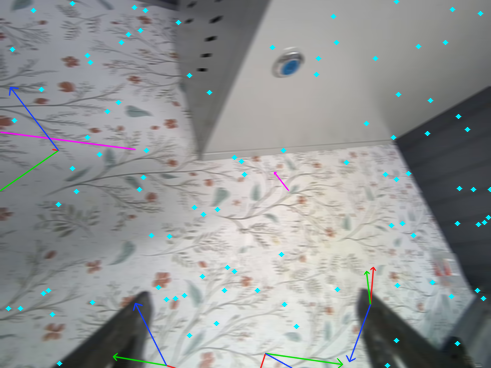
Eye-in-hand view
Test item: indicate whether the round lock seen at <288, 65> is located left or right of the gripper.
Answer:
right
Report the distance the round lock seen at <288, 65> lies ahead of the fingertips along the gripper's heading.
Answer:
approx. 0.146 metres
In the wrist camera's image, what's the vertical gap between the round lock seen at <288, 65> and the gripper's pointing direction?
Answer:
0.093 metres up
